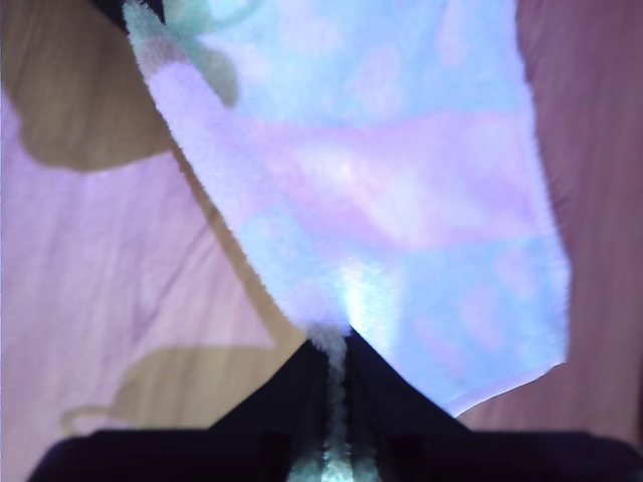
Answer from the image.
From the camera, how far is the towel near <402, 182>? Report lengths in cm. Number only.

23.3

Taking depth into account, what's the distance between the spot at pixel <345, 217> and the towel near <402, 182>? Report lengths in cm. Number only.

3.8

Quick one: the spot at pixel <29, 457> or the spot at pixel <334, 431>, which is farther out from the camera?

spot at pixel <29, 457>

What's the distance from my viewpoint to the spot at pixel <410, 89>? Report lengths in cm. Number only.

23.7

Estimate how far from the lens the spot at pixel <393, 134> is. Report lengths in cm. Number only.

23.2

